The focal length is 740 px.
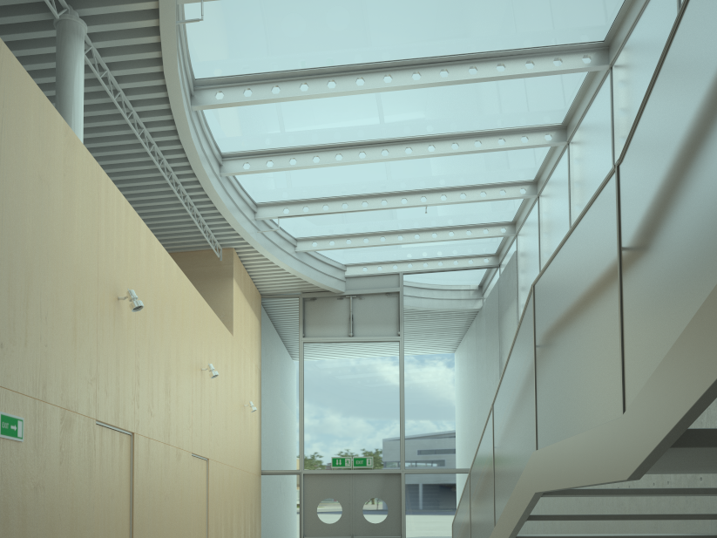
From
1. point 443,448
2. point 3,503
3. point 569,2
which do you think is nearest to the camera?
point 3,503

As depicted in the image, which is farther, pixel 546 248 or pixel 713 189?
pixel 546 248

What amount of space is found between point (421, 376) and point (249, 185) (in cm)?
536

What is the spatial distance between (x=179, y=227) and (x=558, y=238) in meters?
5.36

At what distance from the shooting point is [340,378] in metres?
14.6

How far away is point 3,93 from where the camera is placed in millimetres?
4829

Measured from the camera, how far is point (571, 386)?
3.60 m

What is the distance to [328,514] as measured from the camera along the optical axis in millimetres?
13801

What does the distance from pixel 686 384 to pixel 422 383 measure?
1242 centimetres

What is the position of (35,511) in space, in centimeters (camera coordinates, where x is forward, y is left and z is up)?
(451, 209, -151)

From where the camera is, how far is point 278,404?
1447cm

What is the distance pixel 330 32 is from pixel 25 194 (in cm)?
405

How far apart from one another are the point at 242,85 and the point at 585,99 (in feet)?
13.1

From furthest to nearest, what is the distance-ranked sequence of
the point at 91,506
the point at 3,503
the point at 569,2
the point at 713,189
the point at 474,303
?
1. the point at 474,303
2. the point at 569,2
3. the point at 91,506
4. the point at 3,503
5. the point at 713,189

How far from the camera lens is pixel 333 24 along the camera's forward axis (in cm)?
801

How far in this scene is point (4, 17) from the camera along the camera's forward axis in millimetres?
6622

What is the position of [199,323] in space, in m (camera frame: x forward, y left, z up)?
(9.53, 2.02, -0.67)

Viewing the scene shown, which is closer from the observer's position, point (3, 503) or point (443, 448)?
point (3, 503)

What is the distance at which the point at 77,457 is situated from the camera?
5.29m

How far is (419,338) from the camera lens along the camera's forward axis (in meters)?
14.8

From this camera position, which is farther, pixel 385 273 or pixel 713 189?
pixel 385 273

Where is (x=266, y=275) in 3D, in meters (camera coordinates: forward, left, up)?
(13.91, 1.68, -0.14)

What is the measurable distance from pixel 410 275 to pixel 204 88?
731 cm
